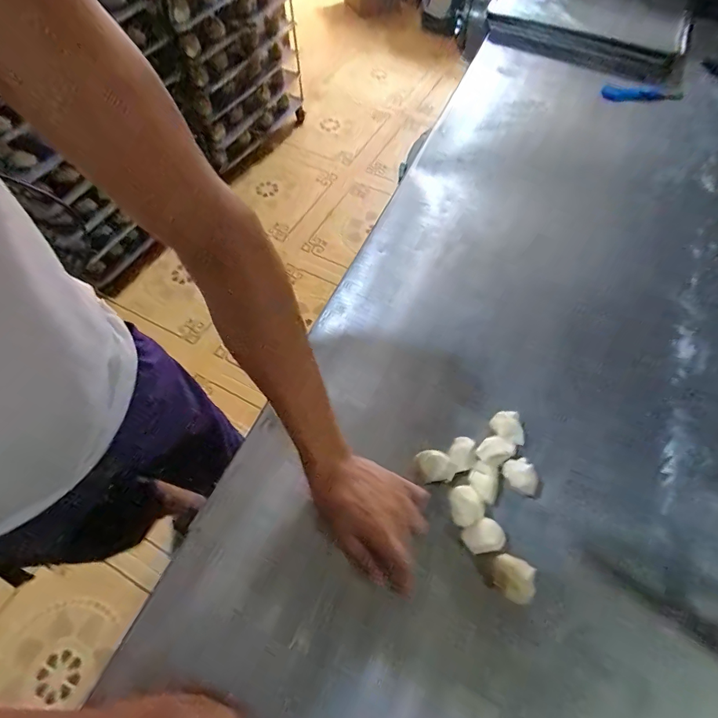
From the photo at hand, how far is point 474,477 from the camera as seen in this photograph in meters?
0.471

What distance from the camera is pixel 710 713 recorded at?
0.383 metres

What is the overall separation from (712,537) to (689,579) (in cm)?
5.8

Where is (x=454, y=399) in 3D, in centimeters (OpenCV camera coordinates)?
(12.8, 5.4, 54.2)

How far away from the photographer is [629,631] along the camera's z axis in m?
0.414

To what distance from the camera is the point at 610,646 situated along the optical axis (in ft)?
1.335

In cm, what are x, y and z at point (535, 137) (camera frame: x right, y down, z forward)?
(39.6, -49.7, 91.0)

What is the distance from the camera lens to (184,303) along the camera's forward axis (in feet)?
5.236

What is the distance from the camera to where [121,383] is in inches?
19.61

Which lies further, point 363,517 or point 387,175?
point 387,175

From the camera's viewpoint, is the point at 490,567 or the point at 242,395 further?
the point at 242,395

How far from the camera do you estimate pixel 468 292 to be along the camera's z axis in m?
0.602

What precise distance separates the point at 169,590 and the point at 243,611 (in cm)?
8.2

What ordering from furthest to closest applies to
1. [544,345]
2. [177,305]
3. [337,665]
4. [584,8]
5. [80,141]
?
[177,305] > [584,8] > [544,345] > [337,665] > [80,141]

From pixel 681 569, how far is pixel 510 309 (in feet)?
1.165

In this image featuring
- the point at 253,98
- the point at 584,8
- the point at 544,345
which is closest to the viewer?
the point at 544,345

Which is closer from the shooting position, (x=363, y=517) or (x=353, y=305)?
(x=363, y=517)

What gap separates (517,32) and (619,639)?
1.188 m

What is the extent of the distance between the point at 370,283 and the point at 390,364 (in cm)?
13.5

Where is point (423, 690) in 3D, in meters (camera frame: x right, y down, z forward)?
(0.062, 0.320, 0.392)

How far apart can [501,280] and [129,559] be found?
3.898ft

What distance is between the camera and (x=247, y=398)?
1.406 m

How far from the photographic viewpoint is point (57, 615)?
1060 mm
